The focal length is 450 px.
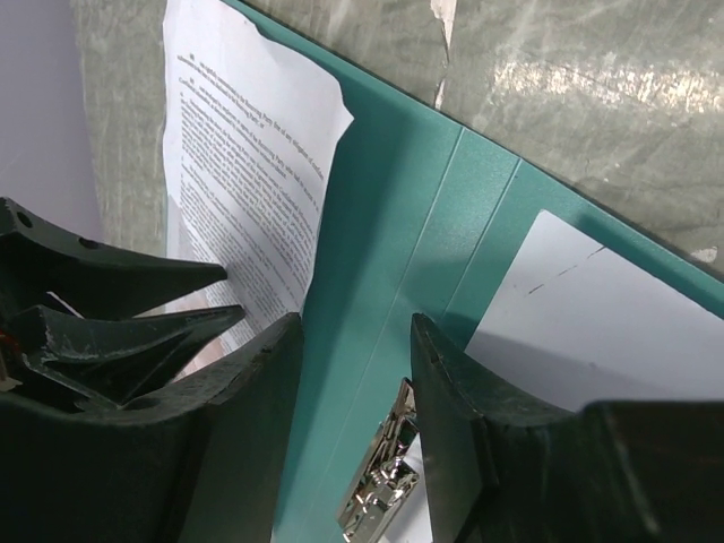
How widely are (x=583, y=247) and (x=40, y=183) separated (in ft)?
1.970

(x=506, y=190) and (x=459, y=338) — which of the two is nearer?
(x=506, y=190)

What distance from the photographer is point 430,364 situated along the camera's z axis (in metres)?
0.101

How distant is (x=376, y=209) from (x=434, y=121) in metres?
0.040

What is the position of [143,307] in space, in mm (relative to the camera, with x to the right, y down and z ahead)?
(-131, 22, 254)

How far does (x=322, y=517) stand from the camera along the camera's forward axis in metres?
0.245

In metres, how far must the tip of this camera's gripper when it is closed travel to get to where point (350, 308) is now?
0.039

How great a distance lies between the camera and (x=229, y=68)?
224 mm

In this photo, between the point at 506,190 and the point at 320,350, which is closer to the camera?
the point at 506,190

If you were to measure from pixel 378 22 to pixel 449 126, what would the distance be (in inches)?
1.82

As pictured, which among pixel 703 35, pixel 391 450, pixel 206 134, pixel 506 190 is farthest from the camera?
pixel 206 134

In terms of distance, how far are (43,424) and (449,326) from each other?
123 millimetres

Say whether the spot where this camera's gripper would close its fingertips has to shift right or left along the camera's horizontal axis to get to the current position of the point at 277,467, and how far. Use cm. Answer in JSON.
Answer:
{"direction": "left", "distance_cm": 1.9}

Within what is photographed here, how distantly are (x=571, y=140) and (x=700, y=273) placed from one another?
0.134 feet

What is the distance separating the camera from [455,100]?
5.13 inches

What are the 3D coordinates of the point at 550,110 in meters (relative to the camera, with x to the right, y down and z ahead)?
(0.045, -0.040, 0.110)

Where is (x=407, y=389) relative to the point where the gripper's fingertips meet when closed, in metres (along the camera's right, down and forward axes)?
(0.019, 0.026, 0.016)

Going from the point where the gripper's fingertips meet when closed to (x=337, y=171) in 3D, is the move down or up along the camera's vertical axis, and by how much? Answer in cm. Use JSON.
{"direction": "up", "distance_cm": 5.7}

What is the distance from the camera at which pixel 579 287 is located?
11.3 centimetres

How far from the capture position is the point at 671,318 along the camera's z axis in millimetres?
98

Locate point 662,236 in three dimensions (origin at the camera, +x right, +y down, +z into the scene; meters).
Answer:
(0.064, -0.007, 0.097)

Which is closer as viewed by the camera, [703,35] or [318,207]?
[703,35]

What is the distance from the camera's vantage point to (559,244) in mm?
115

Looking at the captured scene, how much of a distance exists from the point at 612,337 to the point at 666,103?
54mm

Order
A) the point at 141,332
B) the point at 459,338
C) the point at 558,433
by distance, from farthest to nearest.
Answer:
1. the point at 141,332
2. the point at 459,338
3. the point at 558,433

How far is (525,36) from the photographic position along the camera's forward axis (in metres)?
0.111

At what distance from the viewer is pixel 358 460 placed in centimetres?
20.6
